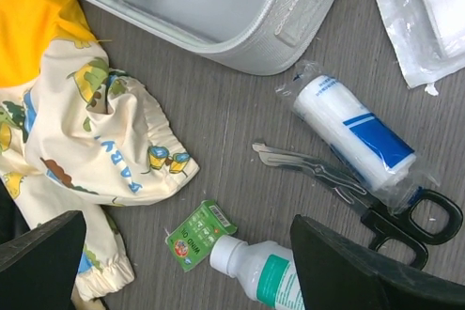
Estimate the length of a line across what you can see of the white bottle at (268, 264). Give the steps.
True span ≈ 4.3 cm
Opposite edges: (253, 300), (277, 245)
Span in the image = √((277 − 253)² + (300 − 245)²) = 60 px
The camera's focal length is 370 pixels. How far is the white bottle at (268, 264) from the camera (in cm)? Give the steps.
Depth = focal length × true span / span in the image = 370 × 4.3 / 60 = 26.5 cm
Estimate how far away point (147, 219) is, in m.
0.369
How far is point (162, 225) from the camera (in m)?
0.358
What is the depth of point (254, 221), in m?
0.303
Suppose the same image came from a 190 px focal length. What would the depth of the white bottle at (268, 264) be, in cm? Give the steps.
Depth = focal length × true span / span in the image = 190 × 4.3 / 60 = 13.6 cm
